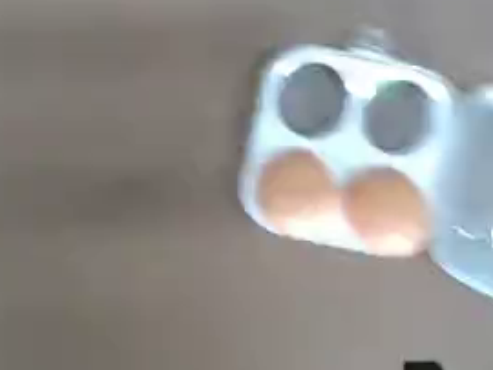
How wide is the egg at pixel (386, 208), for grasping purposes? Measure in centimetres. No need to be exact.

4 centimetres

